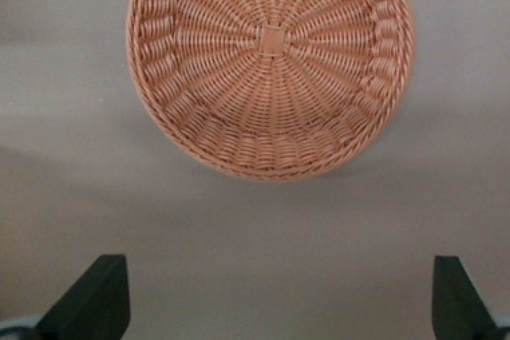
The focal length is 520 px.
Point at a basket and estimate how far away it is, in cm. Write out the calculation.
Pixel: (271, 20)
Edges: (127, 36), (412, 36)
Size in pixels = 412 − 127 = 285 px
Actual size ≈ 28.9 cm
Distance from the camera = focal length × actual size ÷ size in pixels = 520 × 28.9 ÷ 285 = 52.7 cm
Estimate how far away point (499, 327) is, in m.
0.11
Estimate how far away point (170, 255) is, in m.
0.63
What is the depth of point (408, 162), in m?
0.61
